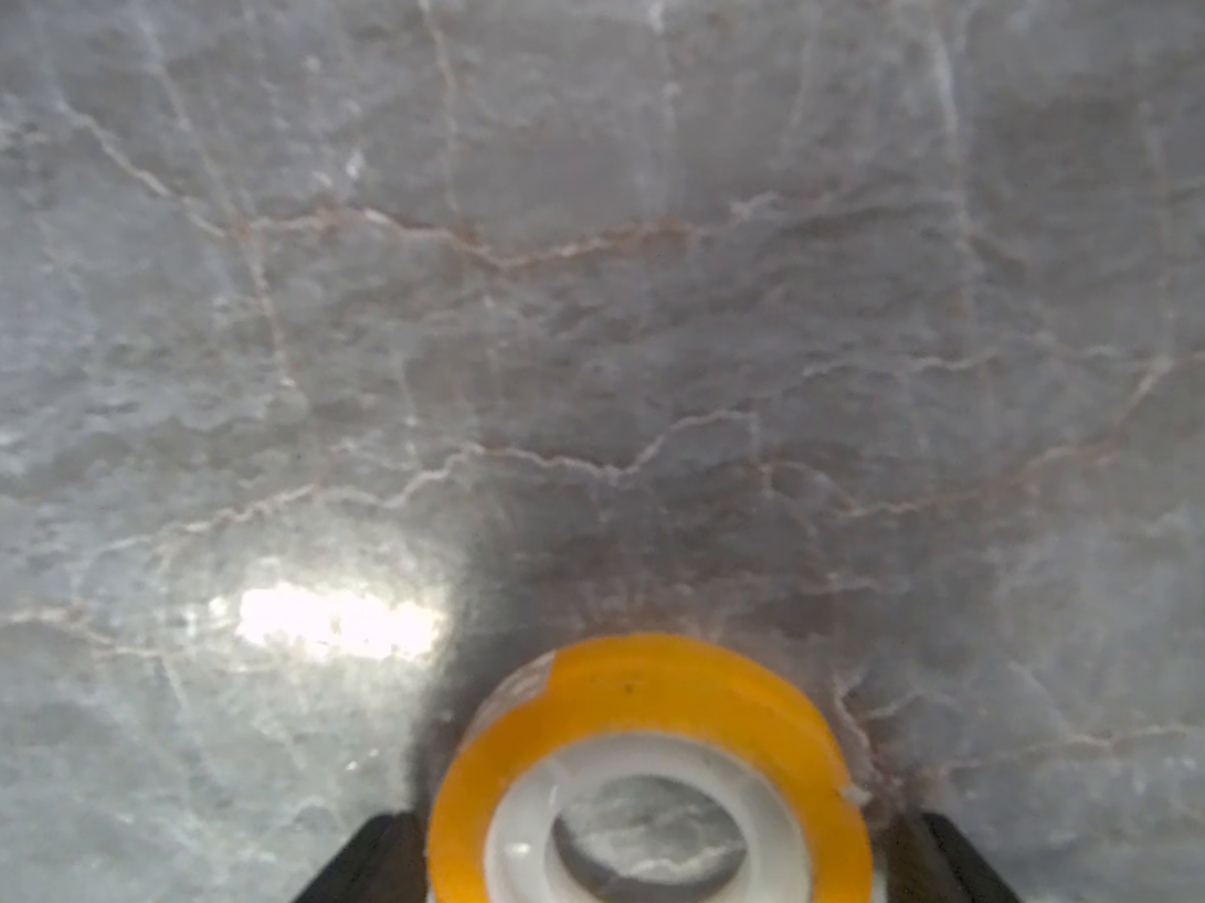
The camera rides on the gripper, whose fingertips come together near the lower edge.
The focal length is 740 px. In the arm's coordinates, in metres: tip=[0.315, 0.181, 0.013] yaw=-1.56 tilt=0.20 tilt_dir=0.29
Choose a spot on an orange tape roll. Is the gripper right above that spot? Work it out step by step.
Orange tape roll: at (646, 704)
Going straight down, the gripper lands at: (653, 844)
Error right in the image ≈ 0.000 m
Error up in the image ≈ 0.025 m
Image right, in the arm's axes = (cos(yaw), sin(yaw)) = (cos(-1.56), sin(-1.56)) = (0.011, -1.000)
Image up, in the arm's axes = (-sin(yaw), cos(yaw)) = (1.000, 0.011)
Move = error right × image right + error up × image up = 0.000 × (0.011, -1.000) + 0.025 × (1.000, 0.011) = (0.025, 0.000) m
Target = tip + move = (0.315, 0.181) + (0.025, 0.000) = (0.340, 0.181) m
Length of the move = √(0.025² + 0.000²) = 0.025 m
Lined up (within 0.02 m)? 0.025 ≥ 0.02, so no
